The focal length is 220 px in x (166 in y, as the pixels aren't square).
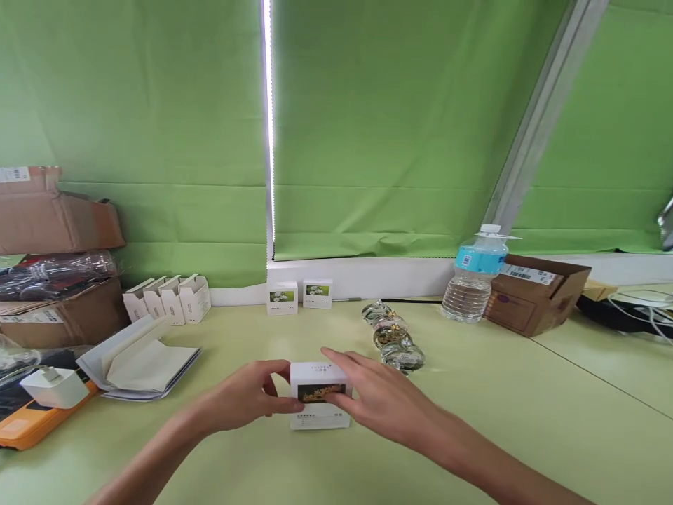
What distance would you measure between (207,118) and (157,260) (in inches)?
17.98

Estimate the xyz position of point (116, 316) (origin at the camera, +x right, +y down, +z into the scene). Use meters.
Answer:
(-0.500, 0.193, 0.435)

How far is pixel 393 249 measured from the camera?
76.2cm

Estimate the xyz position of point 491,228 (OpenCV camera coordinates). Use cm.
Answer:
(33.1, -7.2, 53.4)

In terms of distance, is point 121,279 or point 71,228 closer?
point 71,228

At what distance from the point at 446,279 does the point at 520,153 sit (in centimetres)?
49.4

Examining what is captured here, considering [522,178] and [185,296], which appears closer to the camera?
[185,296]

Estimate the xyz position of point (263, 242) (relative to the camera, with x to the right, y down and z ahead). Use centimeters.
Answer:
(-19.2, -3.4, 54.3)

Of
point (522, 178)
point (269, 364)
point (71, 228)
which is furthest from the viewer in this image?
point (522, 178)

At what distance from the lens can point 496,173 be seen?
0.718 m

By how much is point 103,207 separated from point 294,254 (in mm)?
477

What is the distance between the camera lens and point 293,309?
0.567 m

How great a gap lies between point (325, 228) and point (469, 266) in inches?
14.96

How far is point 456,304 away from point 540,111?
0.668m

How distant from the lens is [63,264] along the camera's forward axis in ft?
1.207

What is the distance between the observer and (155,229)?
0.493m

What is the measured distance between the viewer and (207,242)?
52.3cm

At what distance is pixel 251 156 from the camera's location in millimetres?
466

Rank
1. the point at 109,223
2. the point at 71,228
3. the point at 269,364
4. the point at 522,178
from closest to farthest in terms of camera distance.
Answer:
the point at 269,364, the point at 71,228, the point at 109,223, the point at 522,178

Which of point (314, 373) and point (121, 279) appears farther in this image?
point (121, 279)

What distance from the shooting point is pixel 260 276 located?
1.854 feet

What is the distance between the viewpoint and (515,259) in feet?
2.078

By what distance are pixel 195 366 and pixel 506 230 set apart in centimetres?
96.7
